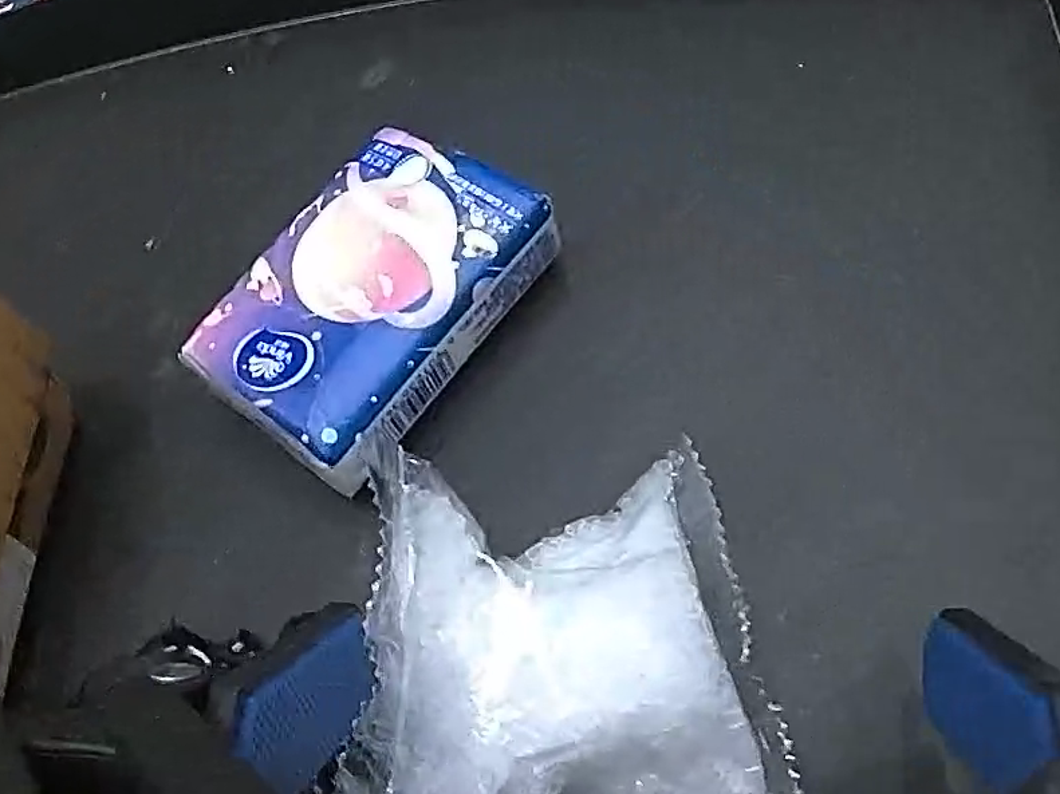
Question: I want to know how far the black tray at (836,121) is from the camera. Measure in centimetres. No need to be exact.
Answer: 23 cm.

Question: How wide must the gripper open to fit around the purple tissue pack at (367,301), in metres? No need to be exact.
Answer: 0.07 m.

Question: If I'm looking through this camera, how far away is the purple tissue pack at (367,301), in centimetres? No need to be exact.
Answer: 19 cm.

